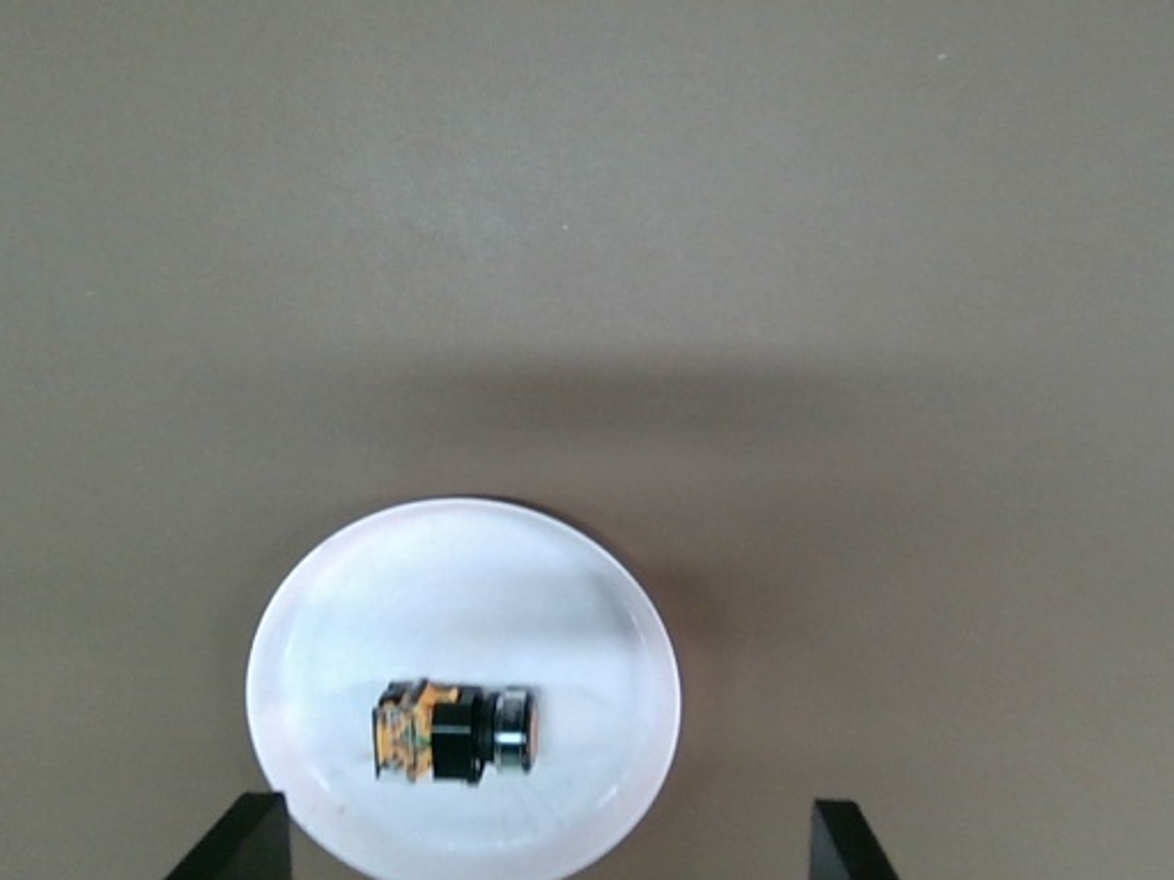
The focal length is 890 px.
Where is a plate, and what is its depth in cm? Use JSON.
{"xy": [460, 591], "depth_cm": 38.4}
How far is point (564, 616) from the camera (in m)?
0.388
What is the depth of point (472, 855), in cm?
40.8
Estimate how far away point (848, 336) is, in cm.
36.4
